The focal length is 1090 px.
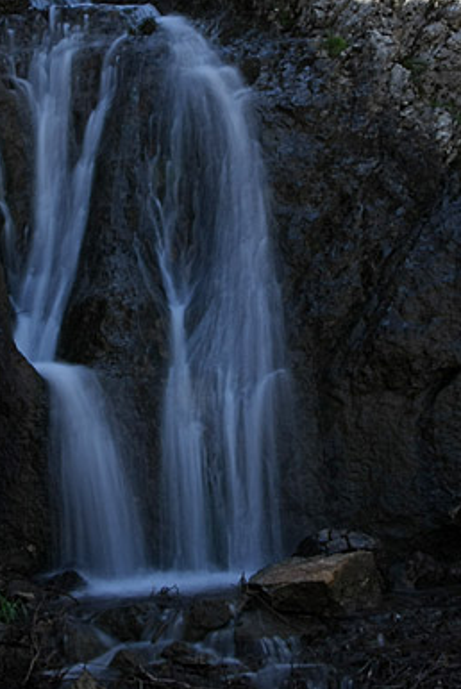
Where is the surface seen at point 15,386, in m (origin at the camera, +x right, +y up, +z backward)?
(-1.71, -0.32, -8.64)

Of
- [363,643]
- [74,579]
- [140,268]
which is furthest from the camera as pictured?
[140,268]

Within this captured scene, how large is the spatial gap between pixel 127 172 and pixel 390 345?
3096 mm

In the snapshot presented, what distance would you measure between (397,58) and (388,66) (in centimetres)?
12

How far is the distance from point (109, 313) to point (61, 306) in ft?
1.68

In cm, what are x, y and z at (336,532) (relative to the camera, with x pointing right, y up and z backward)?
(78, -138, -831)

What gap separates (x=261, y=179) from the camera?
34.0 ft

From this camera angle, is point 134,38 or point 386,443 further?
point 134,38

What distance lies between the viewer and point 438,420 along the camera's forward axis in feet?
30.0

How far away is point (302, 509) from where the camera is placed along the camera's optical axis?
29.8 ft

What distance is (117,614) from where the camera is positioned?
7030 millimetres

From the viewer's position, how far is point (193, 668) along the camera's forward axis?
21.1ft

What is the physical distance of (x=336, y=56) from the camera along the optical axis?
34.9 feet

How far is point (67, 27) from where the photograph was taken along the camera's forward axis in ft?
38.0

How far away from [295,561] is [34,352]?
3098 millimetres

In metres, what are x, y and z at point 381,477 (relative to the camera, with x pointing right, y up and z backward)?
(1.23, -1.07, -9.14)

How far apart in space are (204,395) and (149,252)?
157 centimetres

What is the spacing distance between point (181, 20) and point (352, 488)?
6249mm

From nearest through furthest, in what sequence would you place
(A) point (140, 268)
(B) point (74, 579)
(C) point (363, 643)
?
1. (C) point (363, 643)
2. (B) point (74, 579)
3. (A) point (140, 268)

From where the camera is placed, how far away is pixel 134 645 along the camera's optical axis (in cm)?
680

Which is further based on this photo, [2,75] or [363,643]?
[2,75]

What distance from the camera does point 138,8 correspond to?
41.3 ft

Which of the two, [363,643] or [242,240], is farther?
[242,240]
